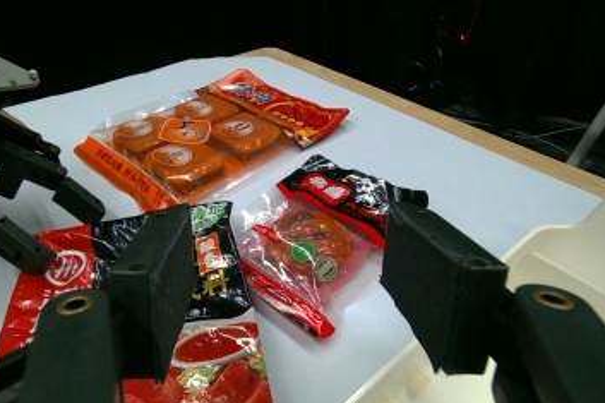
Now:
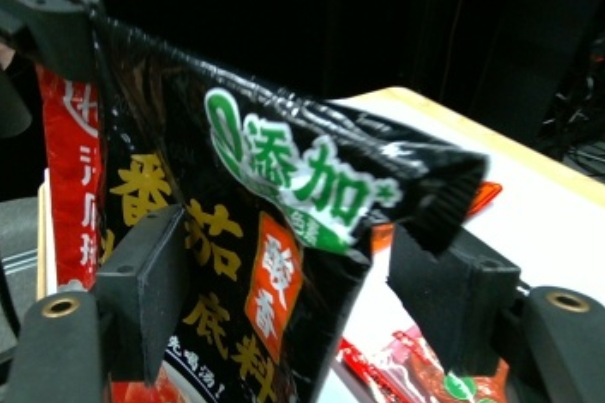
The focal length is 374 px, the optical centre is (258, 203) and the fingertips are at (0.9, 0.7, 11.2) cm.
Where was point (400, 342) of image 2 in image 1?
[257, 232]
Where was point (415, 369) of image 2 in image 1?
[269, 249]
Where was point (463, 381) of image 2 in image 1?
[305, 248]
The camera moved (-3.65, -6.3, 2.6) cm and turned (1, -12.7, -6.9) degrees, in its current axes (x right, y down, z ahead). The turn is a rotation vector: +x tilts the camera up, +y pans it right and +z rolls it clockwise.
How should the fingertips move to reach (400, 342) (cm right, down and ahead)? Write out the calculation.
In image 1: (257, 232)
Lens distortion: small
Corrected for the turn = (257, 232) rotated by (-1, 12.7, 6.9) degrees = (337, 244)
Disparity in y = 244 − 342 = -98 px
Pixels from centre = 244 − 203 = 41 px
Depth = (focal length × move down − pixels from centre × move ahead) / disparity = (374 × (-6.3) − 41 × 2.6) / (-98) = (-2356.2 − 106.6) / (-98) = -2462.8 / (-98) = 25.1 cm
Right of the camera = (x − centre x) × depth / focal length = (400 − 258) × 25.1 / 374 = 9.5 cm
Down from the camera = (y − centre y) × depth / focal length = (342 − 203) × 25.1 / 374 = 9.3 cm
From the fingertips = (right, down, depth) − fingertips = (9.5, 9.3, 25.1) − (0.9, 0.7, 11.2) = (8.6, 8.6, 13.9) cm
Would closing now pinch that exact spot? no
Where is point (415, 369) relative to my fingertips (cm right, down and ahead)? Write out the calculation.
In image 1: (269, 249)
Lens distortion: small
Corrected for the turn = (269, 249) rotated by (-1, 12.7, 6.9) degrees = (348, 263)
Disparity in y = 263 − 369 = -106 px
Pixels from centre = 263 − 203 = 60 px
Depth = (focal length × move down − pixels from centre × move ahead) / disparity = (374 × (-6.3) − 60 × 2.6) / (-106) = (-2356.2 − 156) / (-106) = -2512.2 / (-106) = 23.7 cm
Right of the camera = (x − centre x) × depth / focal length = (415 − 258) × 23.7 / 374 = 9.9 cm
Down from the camera = (y − centre y) × depth / focal length = (369 − 203) × 23.7 / 374 = 10.5 cm
From the fingertips = (right, down, depth) − fingertips = (9.9, 10.5, 23.7) − (0.9, 0.7, 11.2) = (9.0, 9.8, 12.5) cm
Would closing now pinch that exact spot? no
